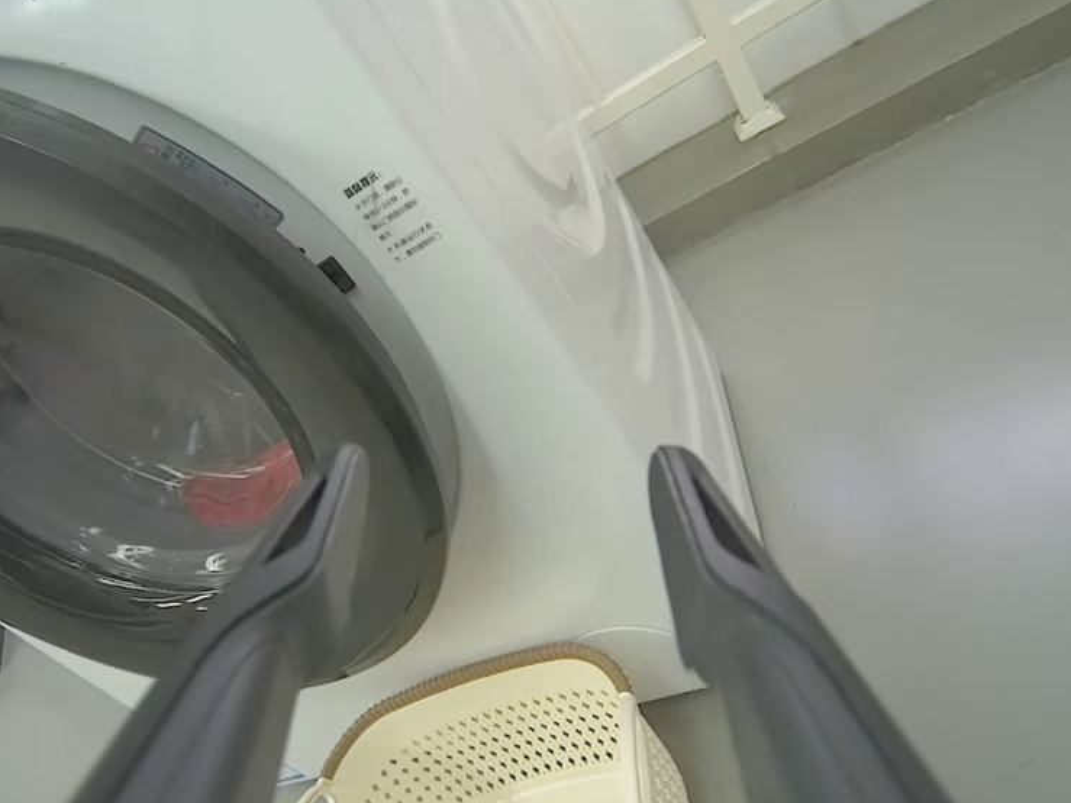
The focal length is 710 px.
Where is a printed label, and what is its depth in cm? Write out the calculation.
Location: (386, 202)
Endpoints: (366, 175), (421, 253)
Size in the image = √((421 - 366)² + (253 - 175)²) = 95 px
Real size ≈ 4.6 cm
Distance from the camera = focal length · real size / size in the image = 710 · 4.6 / 95 = 34.4 cm
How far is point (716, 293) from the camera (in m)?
0.97
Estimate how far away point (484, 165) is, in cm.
38.5
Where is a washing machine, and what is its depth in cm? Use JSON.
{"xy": [115, 209], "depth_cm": 31.1}
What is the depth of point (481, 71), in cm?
45.8
